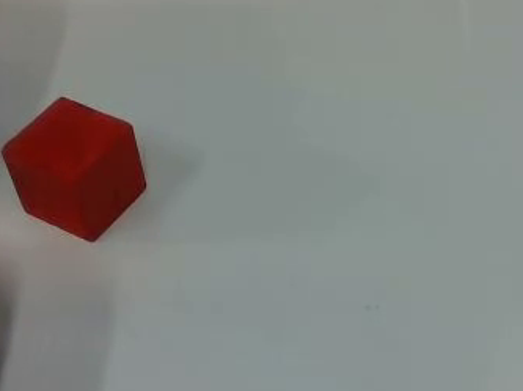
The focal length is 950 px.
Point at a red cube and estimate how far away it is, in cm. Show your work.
Position in the image: (74, 167)
Endpoints: (30, 213), (123, 119)
Size in the image = √((123 − 30)² + (213 − 119)²) = 132 px
True size ≈ 7.5 cm
Distance from the camera = focal length × true size ÷ size in the image = 950 × 7.5 ÷ 132 = 54.0 cm
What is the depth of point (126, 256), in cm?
51.8
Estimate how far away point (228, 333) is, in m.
0.482
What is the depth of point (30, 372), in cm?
47.1
